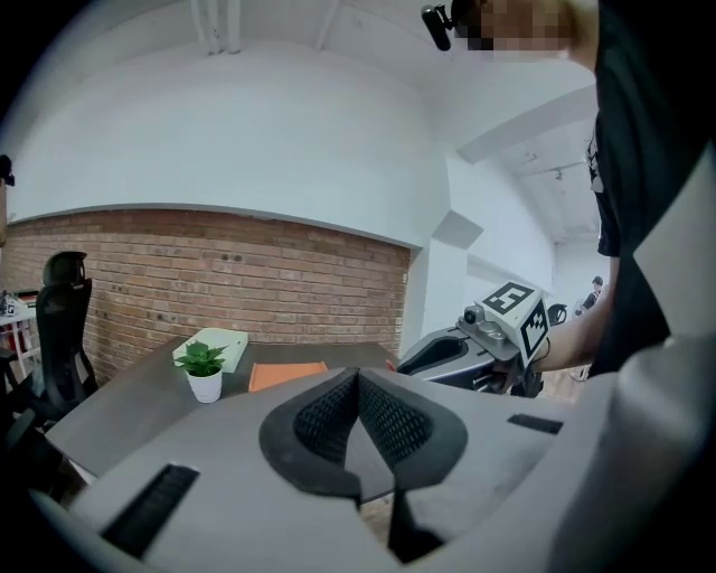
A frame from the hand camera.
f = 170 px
Depth to the box at (x=288, y=374), please.

49.2 cm.

Between pixel (x=220, y=202) and pixel (x=487, y=362), what's closest to the camera?

Pixel (x=487, y=362).

Give the depth of pixel (x=406, y=179) relative to the camera.

98.8 cm.

what is distance of pixel (x=351, y=254) to the camera

102.9 cm.

